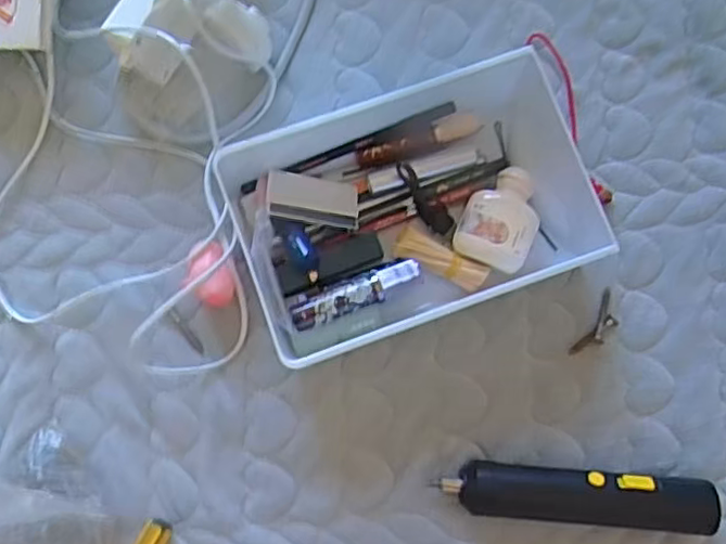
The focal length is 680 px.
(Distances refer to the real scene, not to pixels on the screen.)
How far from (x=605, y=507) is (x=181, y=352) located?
29.5cm

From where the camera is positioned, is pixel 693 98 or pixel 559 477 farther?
pixel 693 98

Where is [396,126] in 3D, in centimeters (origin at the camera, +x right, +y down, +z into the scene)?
(2.3, -10.1, 46.6)

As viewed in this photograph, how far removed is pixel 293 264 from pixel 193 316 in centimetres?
7.7

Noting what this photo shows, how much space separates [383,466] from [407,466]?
0.016 meters

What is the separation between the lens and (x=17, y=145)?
0.472 metres

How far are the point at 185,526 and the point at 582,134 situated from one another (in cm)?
38.9

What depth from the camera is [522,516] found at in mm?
436

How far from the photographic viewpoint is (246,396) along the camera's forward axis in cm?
45.6

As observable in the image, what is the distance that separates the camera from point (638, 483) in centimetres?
43.5

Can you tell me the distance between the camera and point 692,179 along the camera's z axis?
0.492 meters

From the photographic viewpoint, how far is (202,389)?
454 mm

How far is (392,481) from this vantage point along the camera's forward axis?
45.0 centimetres

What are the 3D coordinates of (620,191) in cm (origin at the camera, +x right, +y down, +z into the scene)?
(18.8, -5.9, 49.3)

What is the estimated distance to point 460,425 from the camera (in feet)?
1.509

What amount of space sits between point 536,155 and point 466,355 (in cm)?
15.6

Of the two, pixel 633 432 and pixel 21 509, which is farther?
pixel 633 432

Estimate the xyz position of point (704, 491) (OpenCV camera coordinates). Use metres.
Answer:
(0.220, 0.141, 0.434)

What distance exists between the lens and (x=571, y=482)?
0.434 meters

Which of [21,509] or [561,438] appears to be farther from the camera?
[561,438]
